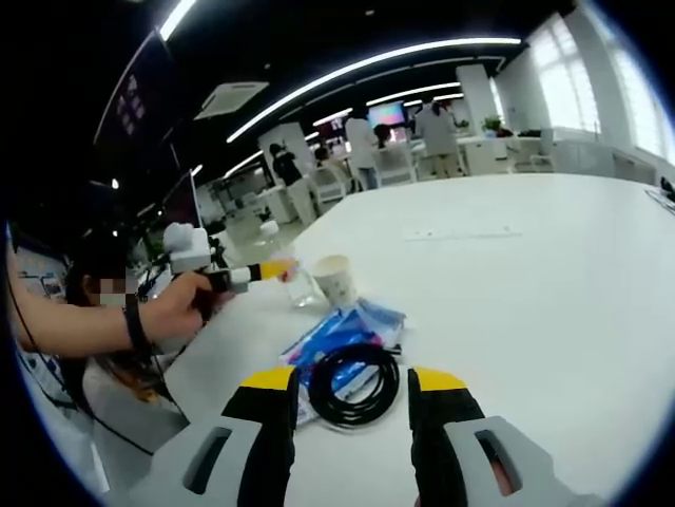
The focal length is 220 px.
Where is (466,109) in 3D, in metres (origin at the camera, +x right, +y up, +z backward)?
(2.994, 3.903, -4.070)

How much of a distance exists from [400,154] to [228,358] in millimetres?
2675

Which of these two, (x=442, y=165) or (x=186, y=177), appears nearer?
(x=186, y=177)

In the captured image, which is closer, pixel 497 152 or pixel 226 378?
pixel 226 378

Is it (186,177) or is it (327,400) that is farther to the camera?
(186,177)

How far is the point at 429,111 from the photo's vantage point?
7.008 ft

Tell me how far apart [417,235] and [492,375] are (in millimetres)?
410

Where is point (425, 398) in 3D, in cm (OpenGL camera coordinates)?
(3.2, -5.5, -7.5)

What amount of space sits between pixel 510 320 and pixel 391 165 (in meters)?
2.641

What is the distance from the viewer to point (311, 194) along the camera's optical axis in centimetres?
364.2

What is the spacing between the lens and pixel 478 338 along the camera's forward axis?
0.250 meters

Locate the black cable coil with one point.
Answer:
[355, 382]

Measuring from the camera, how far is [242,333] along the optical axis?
43.4 cm

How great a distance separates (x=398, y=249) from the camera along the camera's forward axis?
0.522m

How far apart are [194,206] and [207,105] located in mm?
2914

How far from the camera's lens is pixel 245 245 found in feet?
12.623

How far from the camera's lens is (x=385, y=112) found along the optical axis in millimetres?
2790

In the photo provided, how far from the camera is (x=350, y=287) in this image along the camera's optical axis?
38.2 cm
